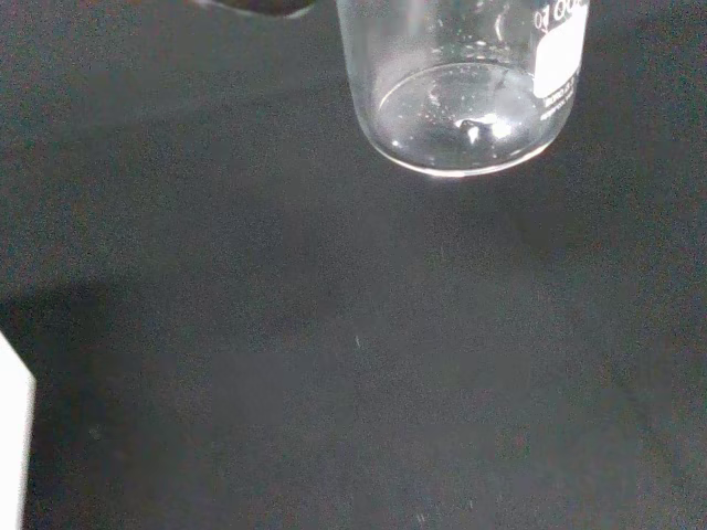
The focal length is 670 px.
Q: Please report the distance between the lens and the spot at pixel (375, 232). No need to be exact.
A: roughly 0.32 meters
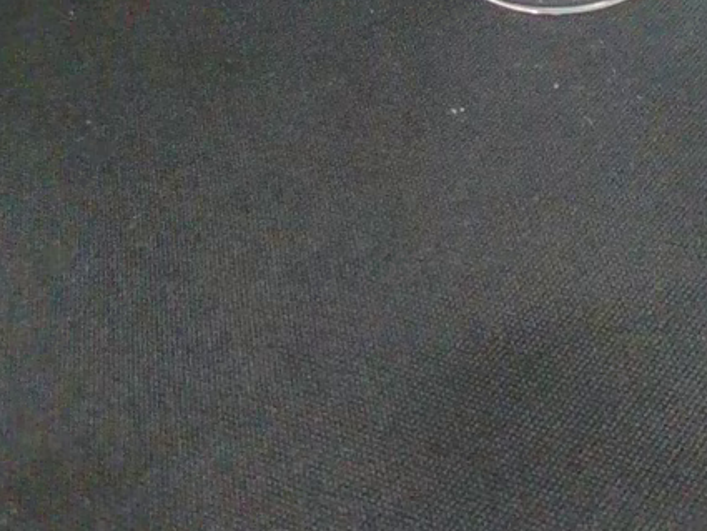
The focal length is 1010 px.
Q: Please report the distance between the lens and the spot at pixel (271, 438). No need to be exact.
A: roughly 0.14 meters
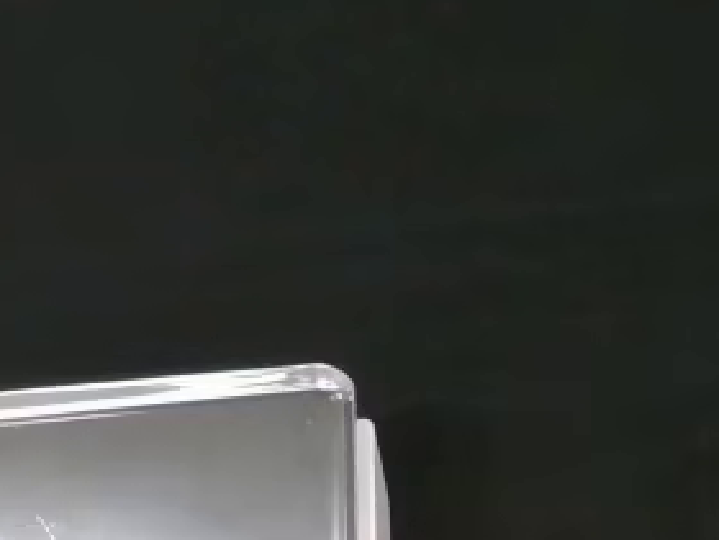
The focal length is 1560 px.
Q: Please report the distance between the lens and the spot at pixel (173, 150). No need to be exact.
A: roughly 0.84 meters
